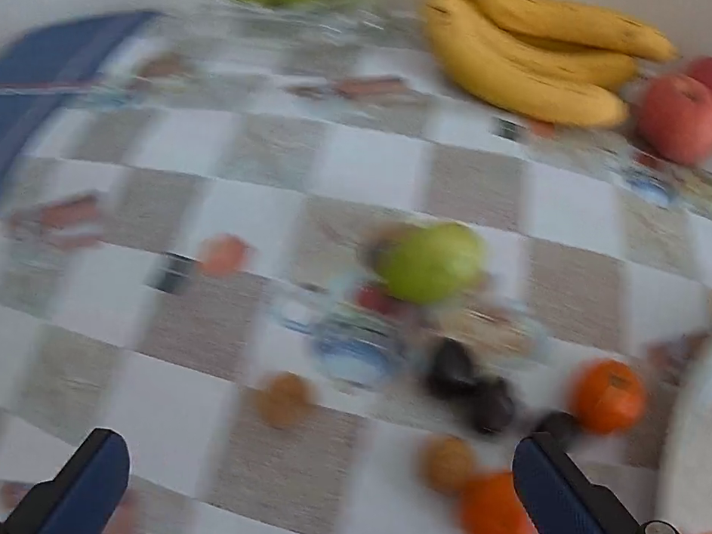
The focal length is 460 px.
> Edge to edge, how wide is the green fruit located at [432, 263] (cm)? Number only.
3.6
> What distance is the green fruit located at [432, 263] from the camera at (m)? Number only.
0.216
